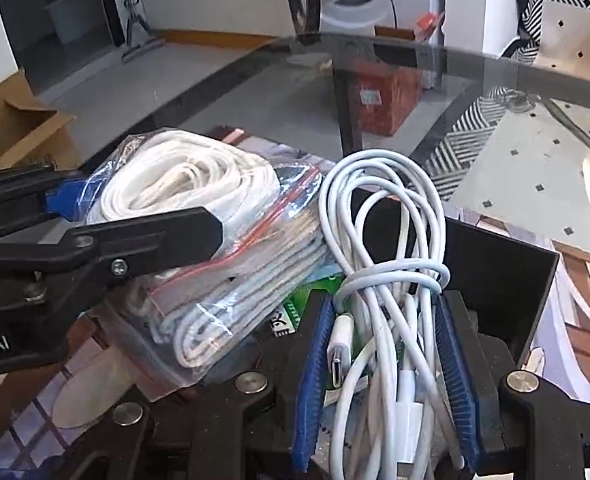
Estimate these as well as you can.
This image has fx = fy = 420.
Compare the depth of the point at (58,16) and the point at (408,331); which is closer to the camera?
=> the point at (408,331)
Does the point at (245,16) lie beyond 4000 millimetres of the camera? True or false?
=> false
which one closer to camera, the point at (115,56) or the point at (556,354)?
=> the point at (556,354)
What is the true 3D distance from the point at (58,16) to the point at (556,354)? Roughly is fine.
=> 3514 millimetres
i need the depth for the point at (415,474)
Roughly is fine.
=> 94 millimetres
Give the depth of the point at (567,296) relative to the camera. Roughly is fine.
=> 198 millimetres
